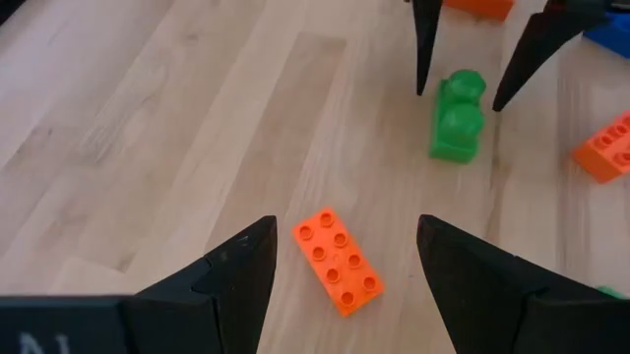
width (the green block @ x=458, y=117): 0.04 meters
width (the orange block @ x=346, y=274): 0.03 meters
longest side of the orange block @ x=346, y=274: 0.06 meters
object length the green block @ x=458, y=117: 0.07 meters
